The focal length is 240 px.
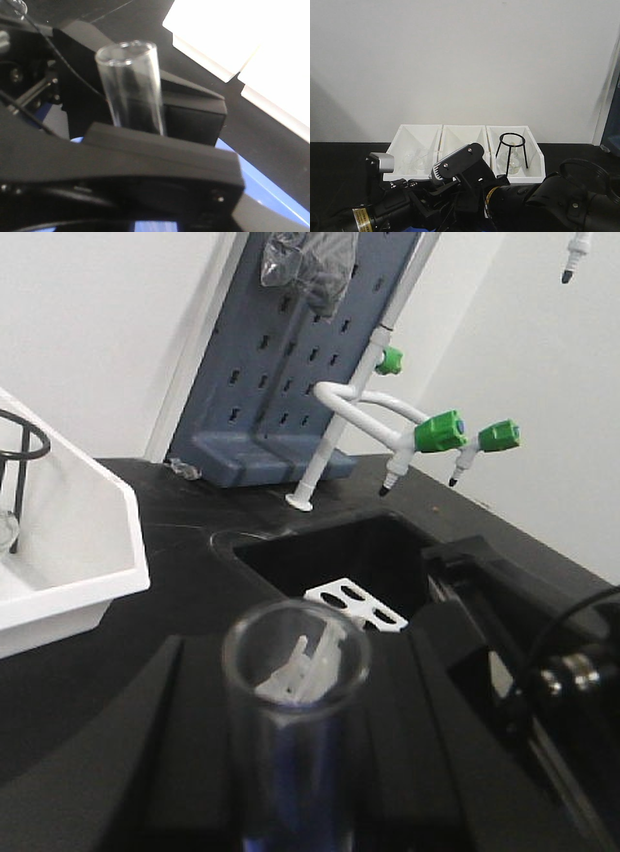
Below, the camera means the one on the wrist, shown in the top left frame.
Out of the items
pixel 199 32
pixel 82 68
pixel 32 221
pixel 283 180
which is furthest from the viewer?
pixel 199 32

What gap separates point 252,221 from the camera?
68 mm

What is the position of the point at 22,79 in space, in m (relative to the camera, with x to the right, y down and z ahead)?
(-0.066, -0.014, 0.121)

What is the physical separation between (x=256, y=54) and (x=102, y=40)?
0.291 meters

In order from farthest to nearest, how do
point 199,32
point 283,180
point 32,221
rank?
point 199,32 > point 283,180 > point 32,221

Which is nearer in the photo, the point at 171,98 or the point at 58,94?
the point at 171,98

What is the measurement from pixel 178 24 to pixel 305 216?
33.4cm

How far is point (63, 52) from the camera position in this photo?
0.369 feet

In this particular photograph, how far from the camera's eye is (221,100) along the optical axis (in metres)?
0.115

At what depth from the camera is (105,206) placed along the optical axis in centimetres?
6.4

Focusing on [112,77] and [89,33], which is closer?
[112,77]

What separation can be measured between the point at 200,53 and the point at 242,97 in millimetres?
108

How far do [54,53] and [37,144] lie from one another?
6.6cm

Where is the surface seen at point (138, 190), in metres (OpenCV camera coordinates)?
(-0.004, 0.021, 0.061)

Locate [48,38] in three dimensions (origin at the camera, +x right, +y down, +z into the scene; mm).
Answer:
(-51, -34, 117)

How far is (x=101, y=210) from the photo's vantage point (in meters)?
0.064

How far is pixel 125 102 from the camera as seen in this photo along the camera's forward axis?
0.090 m

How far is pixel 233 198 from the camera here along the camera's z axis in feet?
0.214

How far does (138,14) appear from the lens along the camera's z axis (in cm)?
54.4

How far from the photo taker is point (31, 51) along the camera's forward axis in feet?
0.386

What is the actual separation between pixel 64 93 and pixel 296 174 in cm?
34.6

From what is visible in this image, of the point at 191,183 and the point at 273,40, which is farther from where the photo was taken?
the point at 273,40

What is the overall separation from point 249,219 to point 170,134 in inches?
2.09
